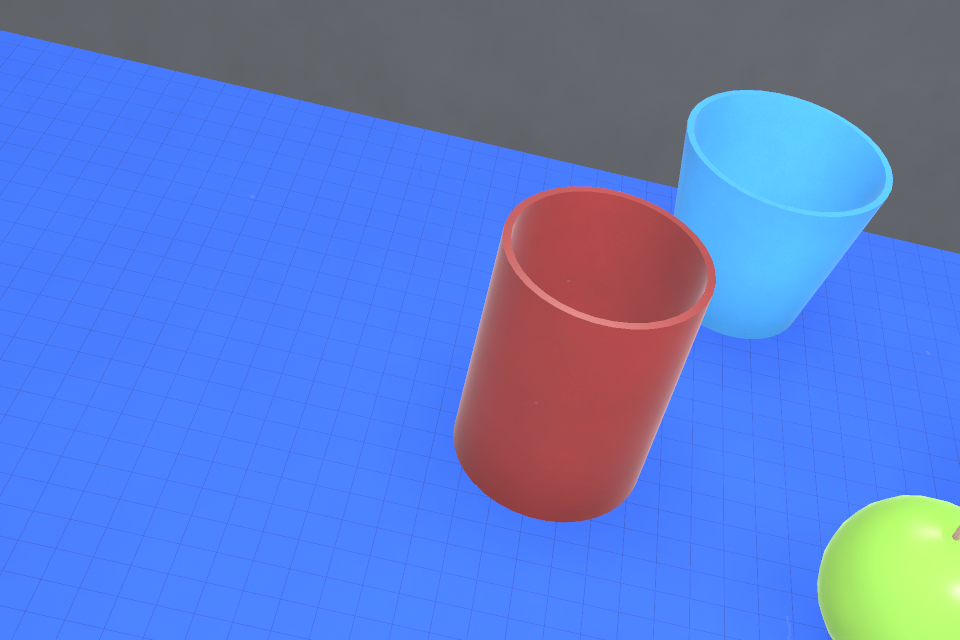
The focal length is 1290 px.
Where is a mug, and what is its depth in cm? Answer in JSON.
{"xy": [568, 370], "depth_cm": 43.2}
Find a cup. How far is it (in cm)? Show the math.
Position in the image: (759, 231)
Opposite edges: (683, 153), (833, 267)
Size in the image = √((833 − 683)² + (267 − 153)²) = 188 px
Actual size ≈ 8.0 cm
Distance from the camera = focal length × actual size / size in the image = 1290 × 8.0 / 188 = 54.9 cm
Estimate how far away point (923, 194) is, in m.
0.864
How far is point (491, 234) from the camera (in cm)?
60.3
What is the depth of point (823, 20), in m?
0.792
